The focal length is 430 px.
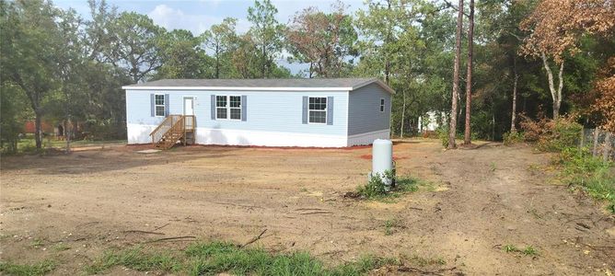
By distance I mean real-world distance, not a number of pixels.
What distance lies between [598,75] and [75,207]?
1590 cm

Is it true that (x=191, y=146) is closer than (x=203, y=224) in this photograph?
No

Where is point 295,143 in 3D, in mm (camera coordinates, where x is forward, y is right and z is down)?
(18906, -551, 265)

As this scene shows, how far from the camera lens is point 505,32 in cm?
2219

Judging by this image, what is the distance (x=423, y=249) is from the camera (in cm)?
473

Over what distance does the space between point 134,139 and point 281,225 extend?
1893 cm

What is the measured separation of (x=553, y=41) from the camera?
13.2 m

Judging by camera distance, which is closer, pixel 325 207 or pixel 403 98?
pixel 325 207

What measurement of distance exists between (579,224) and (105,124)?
3561cm

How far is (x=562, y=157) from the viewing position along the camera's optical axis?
1098 centimetres

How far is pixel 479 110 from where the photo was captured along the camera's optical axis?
2800 cm

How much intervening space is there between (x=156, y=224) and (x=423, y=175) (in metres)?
6.15

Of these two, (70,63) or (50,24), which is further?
(50,24)

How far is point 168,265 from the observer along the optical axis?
429cm

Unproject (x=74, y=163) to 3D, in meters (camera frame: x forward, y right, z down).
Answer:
(13.62, -7.45, 0.81)

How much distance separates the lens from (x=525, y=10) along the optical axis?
67.8 feet

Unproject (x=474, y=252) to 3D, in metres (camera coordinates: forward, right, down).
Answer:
(4.62, 1.81, 1.24)

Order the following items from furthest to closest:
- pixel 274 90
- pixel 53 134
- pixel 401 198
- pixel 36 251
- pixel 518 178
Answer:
pixel 53 134 > pixel 274 90 > pixel 518 178 > pixel 401 198 > pixel 36 251

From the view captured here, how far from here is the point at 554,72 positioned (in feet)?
70.7

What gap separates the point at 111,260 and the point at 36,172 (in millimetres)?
8853

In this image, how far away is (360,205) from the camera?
264 inches

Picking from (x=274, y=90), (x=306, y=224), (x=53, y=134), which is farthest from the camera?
(x=53, y=134)

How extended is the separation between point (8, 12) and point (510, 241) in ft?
56.6
